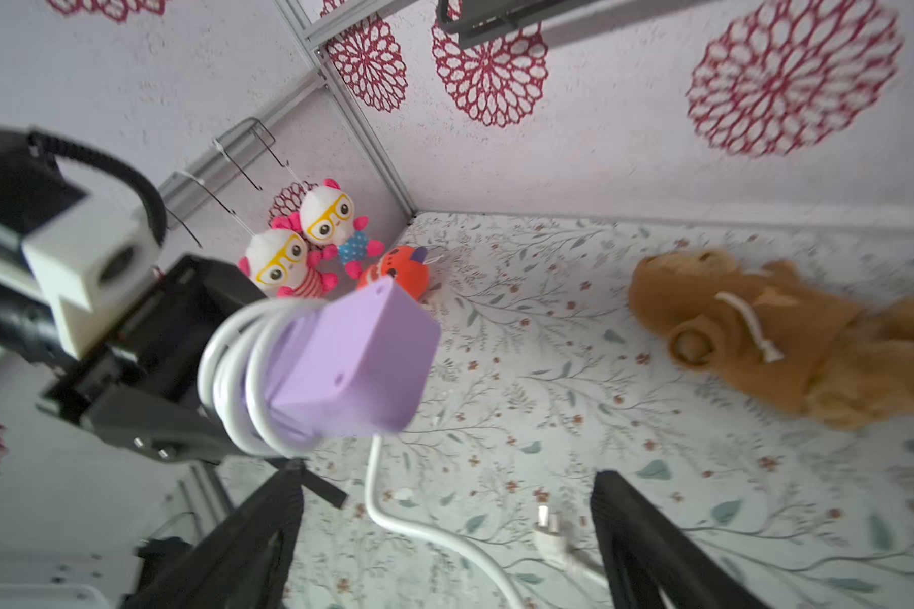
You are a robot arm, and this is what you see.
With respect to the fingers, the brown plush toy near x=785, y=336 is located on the right.
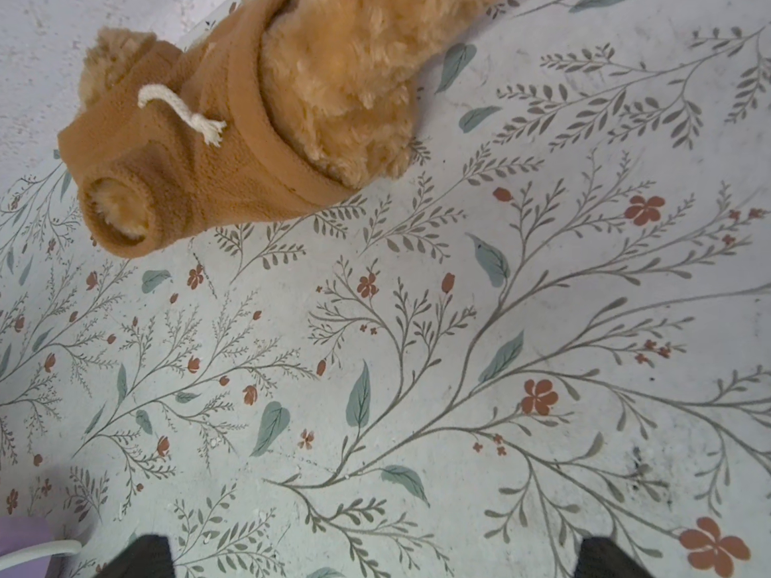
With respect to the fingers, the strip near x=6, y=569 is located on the left.
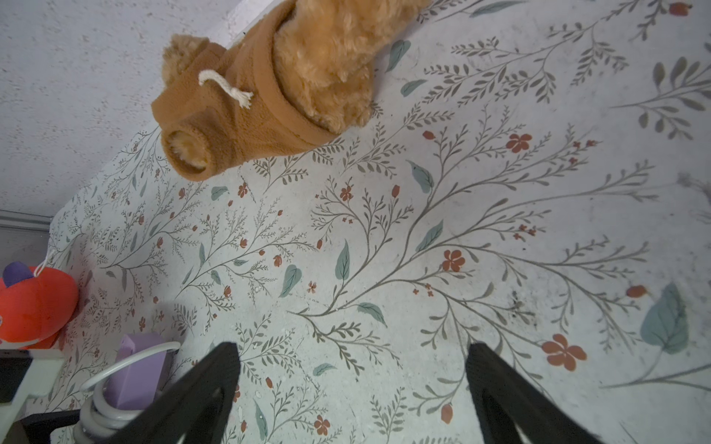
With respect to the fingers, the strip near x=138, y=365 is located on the left.
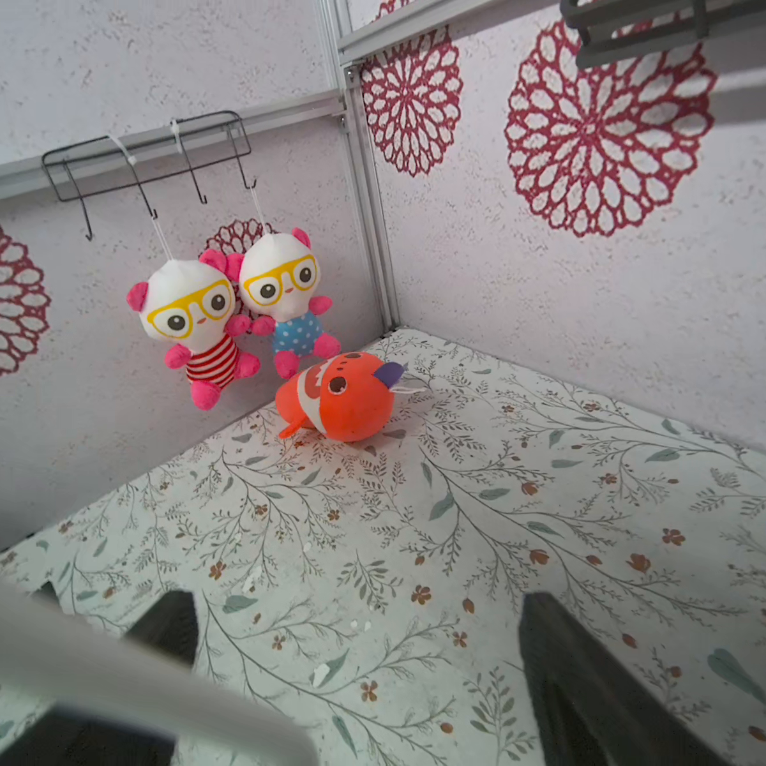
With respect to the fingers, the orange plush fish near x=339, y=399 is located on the left.
